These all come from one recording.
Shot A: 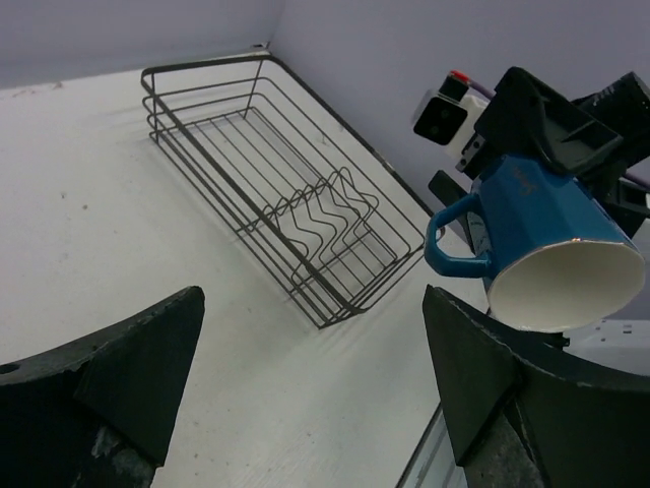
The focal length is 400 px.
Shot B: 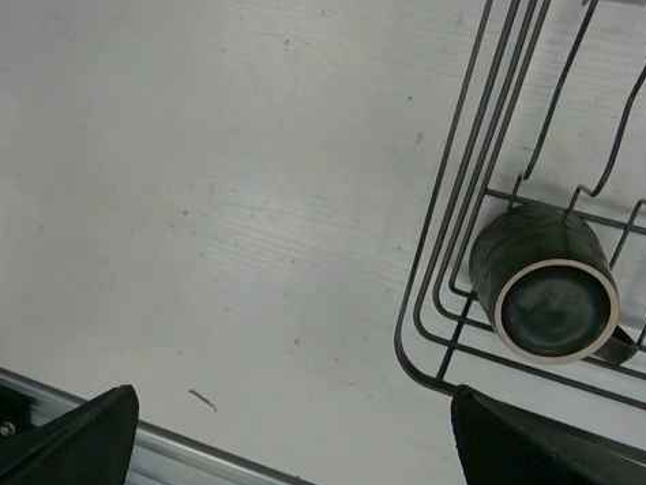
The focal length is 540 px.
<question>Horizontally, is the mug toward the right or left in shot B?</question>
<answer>right</answer>
